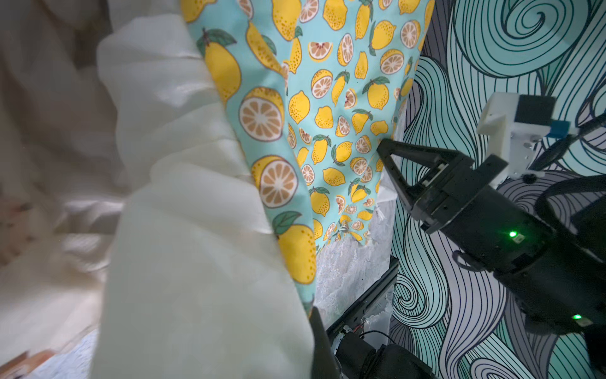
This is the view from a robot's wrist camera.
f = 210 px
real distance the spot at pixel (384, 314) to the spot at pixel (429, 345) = 171mm.
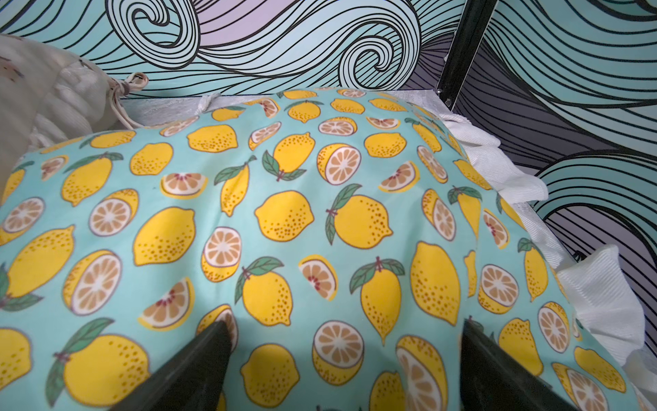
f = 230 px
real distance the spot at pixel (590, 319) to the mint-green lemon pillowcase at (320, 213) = 224mm.
